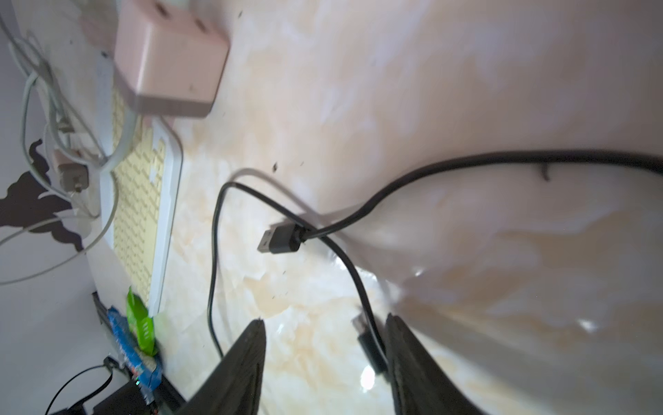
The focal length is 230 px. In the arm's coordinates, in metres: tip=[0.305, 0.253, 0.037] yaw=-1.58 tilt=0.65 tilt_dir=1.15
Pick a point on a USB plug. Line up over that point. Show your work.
USB plug: pixel (278, 237)
Going straight down, the gripper lands at: (352, 300)
Error right in the image ≈ -0.037 m
Error up in the image ≈ 0.027 m
Image right, in the arm's axes = (cos(yaw), sin(yaw)) = (cos(-1.58), sin(-1.58)) = (-0.009, -1.000)
Image up, in the arm's axes = (-sin(yaw), cos(yaw)) = (1.000, -0.009)
Move = error right × image right + error up × image up = -0.037 × (-0.009, -1.000) + 0.027 × (1.000, -0.009) = (0.027, 0.037) m
Target = tip + move = (0.305, 0.253) + (0.027, 0.037) = (0.332, 0.290) m
Length of the move = √(0.027² + 0.037²) = 0.046 m
Lined up already (within 0.02 m)? 0.046 ≥ 0.02, so no
